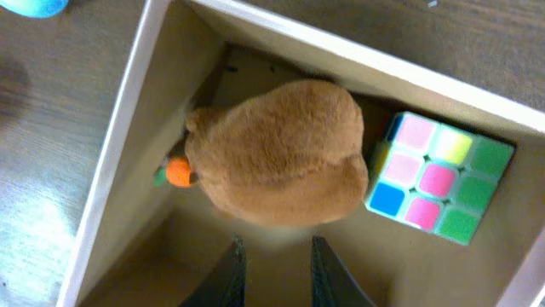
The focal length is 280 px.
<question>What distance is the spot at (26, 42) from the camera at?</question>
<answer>I'd estimate 9.6 in.</answer>
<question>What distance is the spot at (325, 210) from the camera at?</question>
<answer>I'd estimate 5.7 in.</answer>
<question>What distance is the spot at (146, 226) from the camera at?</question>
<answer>I'd estimate 7.7 in.</answer>
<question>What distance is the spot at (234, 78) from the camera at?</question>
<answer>I'd estimate 8.3 in.</answer>
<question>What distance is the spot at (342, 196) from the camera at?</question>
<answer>I'd estimate 5.6 in.</answer>
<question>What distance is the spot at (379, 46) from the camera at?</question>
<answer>I'd estimate 7.8 in.</answer>
